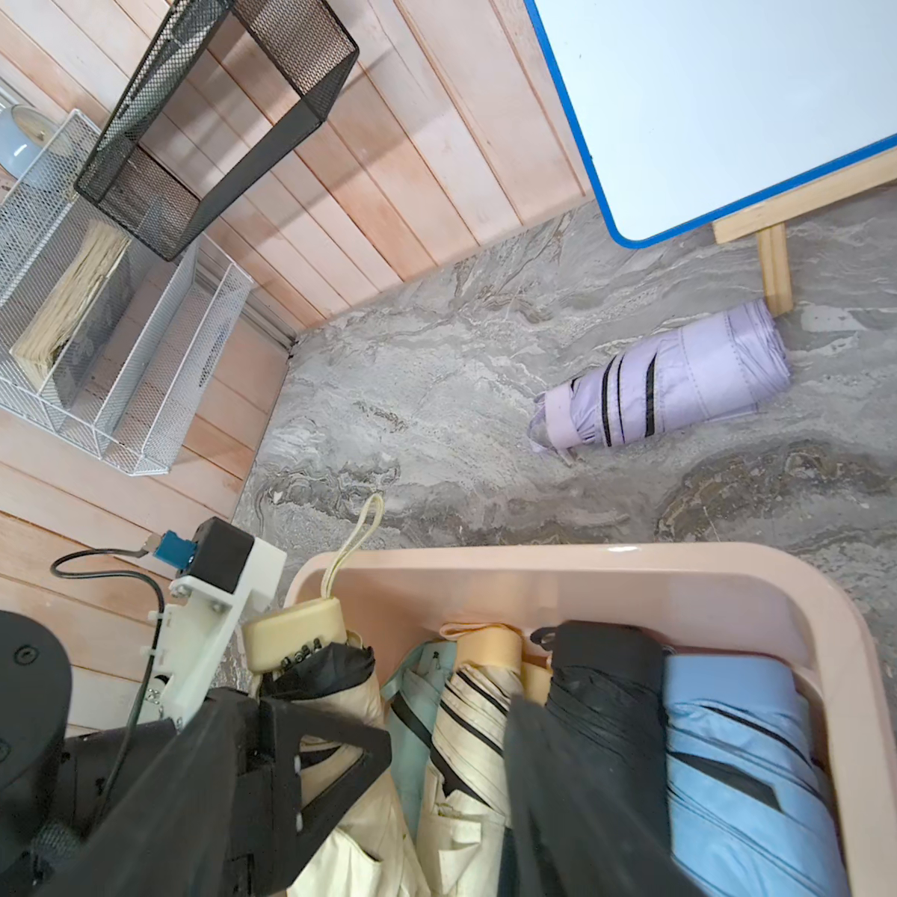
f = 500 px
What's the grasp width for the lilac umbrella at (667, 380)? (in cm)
About 6.6 cm, judging by the image.

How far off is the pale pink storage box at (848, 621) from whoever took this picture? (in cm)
About 15.8 cm from the camera.

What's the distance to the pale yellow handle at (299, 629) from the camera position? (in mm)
The depth is 242 mm.

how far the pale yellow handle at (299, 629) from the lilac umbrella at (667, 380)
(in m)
Roughly 0.293 m.

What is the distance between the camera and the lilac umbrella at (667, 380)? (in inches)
I'd estimate 13.8 in.

